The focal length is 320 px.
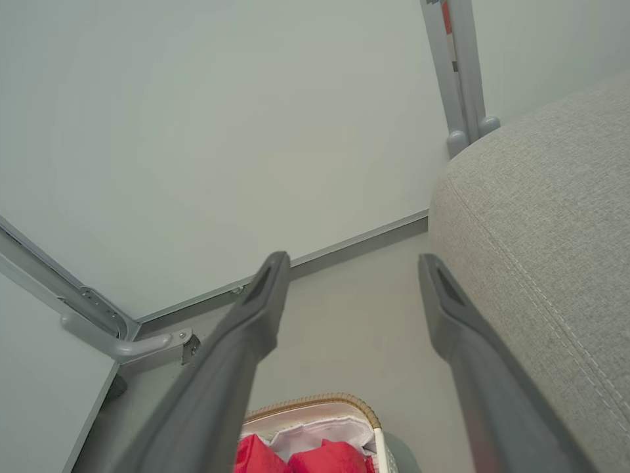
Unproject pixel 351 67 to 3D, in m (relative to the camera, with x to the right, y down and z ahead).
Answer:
(0.064, -0.292, 0.552)

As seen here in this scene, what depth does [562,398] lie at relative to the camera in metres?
0.18

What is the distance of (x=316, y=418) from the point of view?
0.44 m

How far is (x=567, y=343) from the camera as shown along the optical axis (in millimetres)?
187

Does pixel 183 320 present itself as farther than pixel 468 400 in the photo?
Yes

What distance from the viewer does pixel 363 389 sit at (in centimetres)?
55.8

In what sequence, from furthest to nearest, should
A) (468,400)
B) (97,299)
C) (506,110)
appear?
1. (97,299)
2. (506,110)
3. (468,400)

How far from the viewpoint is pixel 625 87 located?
28.8cm

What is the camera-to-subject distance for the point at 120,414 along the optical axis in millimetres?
790

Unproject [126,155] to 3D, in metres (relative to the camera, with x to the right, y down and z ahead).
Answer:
(-0.361, -0.156, 0.642)

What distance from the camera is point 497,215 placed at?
0.909 feet

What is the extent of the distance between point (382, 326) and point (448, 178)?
1.190ft

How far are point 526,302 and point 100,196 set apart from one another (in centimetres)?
77.2

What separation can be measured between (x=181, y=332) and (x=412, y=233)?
610mm

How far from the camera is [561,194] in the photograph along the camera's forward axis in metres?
0.24

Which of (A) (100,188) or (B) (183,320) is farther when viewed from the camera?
(B) (183,320)

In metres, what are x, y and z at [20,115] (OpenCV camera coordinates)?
(-0.526, -0.215, 0.592)

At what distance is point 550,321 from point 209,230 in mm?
679

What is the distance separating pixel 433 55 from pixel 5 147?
2.647 ft

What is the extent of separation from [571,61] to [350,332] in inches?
26.09

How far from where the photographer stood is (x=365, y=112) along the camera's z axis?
23.43 inches

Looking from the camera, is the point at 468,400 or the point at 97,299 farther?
the point at 97,299

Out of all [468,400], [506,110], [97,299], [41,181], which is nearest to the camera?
[468,400]
